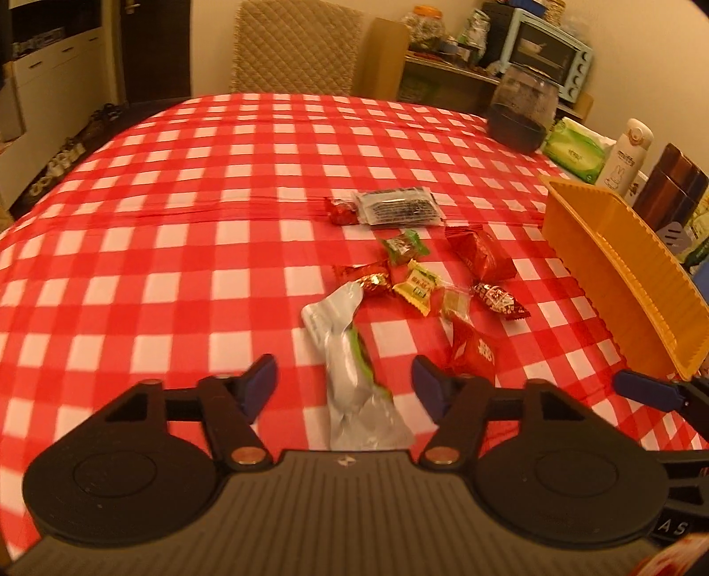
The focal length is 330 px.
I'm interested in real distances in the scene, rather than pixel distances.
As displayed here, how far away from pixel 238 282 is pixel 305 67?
1011 mm

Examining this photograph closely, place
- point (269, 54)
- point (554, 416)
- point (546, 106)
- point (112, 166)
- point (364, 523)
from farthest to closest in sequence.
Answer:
1. point (269, 54)
2. point (546, 106)
3. point (112, 166)
4. point (554, 416)
5. point (364, 523)

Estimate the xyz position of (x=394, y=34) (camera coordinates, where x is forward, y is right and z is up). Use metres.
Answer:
(0.849, 0.159, 0.795)

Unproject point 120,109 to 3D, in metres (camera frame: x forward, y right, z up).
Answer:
(2.050, -1.913, 1.447)

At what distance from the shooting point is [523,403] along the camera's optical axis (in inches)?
3.10

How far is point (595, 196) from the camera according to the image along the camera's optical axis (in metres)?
0.343

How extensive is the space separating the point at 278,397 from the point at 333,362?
4.0 cm

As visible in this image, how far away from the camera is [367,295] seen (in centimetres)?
23.5

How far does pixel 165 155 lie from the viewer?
340 millimetres

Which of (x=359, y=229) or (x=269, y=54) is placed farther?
(x=269, y=54)

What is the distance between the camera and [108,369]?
166mm

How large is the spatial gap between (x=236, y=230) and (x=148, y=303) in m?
0.097

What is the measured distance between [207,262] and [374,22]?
1258 millimetres

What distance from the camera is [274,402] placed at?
0.581ft

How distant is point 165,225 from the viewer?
256 millimetres

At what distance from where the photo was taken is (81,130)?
171.0cm

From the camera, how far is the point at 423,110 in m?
0.572

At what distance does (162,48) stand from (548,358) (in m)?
3.132

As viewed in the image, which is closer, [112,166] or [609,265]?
[609,265]

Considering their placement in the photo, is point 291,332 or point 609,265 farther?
point 609,265

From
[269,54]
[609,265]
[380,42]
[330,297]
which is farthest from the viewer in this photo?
[380,42]

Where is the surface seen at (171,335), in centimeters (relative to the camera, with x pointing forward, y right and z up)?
(19.3, -11.4, -3.7)

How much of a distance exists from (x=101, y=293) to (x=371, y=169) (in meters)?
0.308
